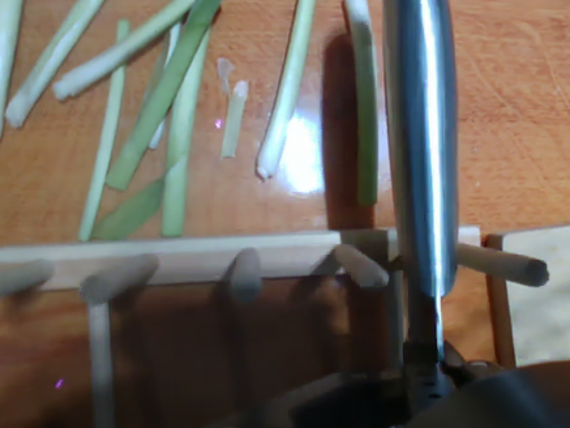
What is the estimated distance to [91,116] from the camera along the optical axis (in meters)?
0.274

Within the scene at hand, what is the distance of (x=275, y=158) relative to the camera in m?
0.272

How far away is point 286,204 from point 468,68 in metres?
0.111

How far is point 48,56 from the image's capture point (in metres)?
0.269

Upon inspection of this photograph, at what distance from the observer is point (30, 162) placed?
0.273 meters

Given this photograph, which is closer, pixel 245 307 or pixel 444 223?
pixel 444 223

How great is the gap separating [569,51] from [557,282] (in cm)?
11.5

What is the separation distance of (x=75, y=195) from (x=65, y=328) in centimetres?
6.0

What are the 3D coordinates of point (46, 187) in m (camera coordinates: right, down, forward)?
(-0.106, -0.012, 0.273)

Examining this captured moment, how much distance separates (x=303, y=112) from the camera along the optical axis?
27.9 cm

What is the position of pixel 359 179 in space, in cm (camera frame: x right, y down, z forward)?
(3.5, -1.6, 27.5)

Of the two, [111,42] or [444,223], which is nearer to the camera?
[444,223]

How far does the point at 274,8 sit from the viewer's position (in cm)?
27.8

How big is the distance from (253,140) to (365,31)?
0.072 m

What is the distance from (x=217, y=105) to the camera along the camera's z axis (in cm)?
27.6

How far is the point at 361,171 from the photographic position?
0.274 metres

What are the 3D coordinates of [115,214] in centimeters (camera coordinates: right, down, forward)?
(-7.6, 0.0, 27.3)

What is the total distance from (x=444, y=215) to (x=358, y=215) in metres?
0.124

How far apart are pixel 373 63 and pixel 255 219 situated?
3.59 inches

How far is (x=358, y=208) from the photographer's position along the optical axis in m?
0.280

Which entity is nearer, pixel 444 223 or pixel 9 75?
pixel 444 223
